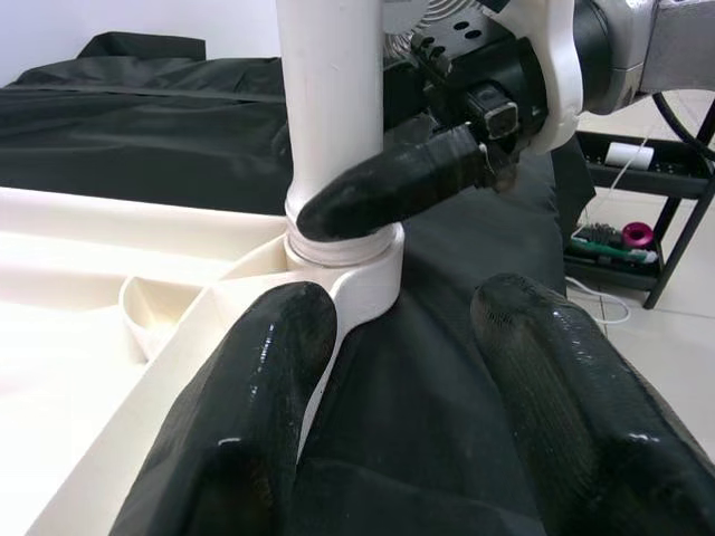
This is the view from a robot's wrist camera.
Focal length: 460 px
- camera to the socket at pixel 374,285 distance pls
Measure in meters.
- 0.210 meters
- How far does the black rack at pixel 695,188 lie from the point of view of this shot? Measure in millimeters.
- 860 millimeters
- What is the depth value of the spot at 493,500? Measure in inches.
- 6.1 inches
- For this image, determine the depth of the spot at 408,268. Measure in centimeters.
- 25.2 centimeters
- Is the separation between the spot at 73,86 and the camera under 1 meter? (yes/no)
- yes
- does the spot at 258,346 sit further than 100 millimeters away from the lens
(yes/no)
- no
